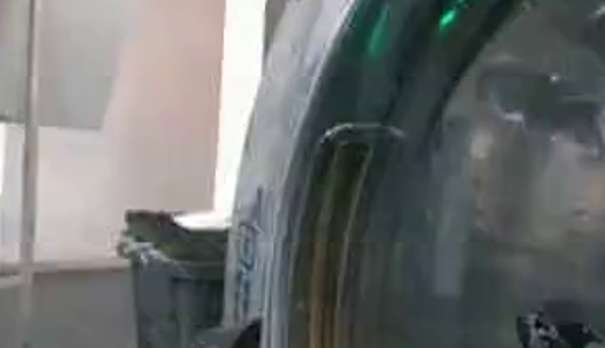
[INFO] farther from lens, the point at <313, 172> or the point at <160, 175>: point at <160, 175>
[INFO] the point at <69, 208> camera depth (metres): 3.38
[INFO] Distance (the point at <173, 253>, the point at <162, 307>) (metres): 0.18
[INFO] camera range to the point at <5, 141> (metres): 3.26
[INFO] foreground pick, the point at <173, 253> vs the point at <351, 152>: point at <351, 152>
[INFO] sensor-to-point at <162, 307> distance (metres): 1.72
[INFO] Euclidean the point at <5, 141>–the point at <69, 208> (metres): 0.41
